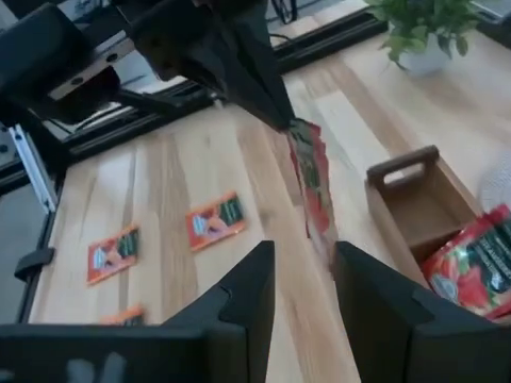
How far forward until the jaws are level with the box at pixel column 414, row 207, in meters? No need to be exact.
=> The approach depth from the fingertips to the box at pixel column 414, row 207 is about 0.24 m.
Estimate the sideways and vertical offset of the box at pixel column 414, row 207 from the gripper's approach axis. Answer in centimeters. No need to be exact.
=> The in-plane displacement from the gripper axis to the box at pixel column 414, row 207 amounts to 14 cm to the right and 8 cm down.
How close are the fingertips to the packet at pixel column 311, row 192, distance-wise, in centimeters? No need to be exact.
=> From the fingertips, the distance to the packet at pixel column 311, row 192 comes to 6 cm.
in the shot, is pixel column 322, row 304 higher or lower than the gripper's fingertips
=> Pixel column 322, row 304 is lower in the shot.
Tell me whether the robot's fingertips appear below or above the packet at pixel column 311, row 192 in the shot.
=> In the shot, the robot's fingertips are below the packet at pixel column 311, row 192.
